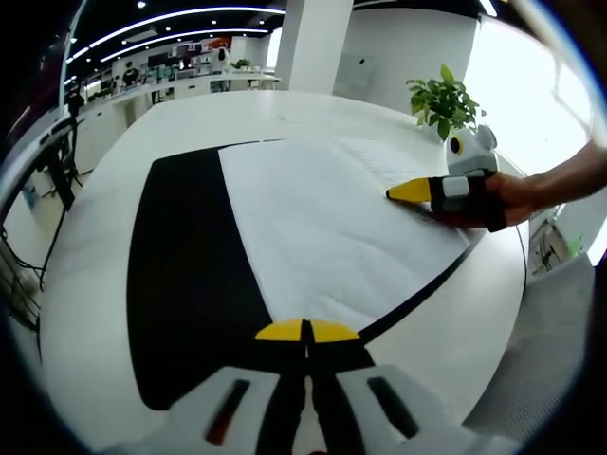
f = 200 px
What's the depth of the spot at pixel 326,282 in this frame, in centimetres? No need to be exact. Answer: 14 centimetres
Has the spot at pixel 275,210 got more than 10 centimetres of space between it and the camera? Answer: Yep
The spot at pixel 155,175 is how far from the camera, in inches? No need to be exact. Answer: 8 inches
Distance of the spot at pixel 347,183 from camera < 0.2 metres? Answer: Nope
